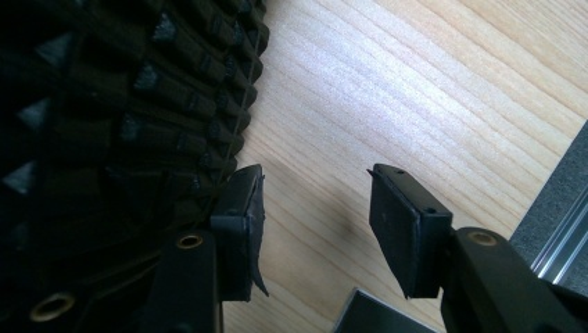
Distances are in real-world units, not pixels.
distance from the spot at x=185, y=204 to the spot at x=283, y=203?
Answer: Roughly 1.6 inches
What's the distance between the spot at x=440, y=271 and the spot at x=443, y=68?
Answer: Roughly 3.5 inches
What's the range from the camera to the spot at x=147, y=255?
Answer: Roughly 2.7 inches
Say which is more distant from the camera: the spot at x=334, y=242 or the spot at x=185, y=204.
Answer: The spot at x=334, y=242
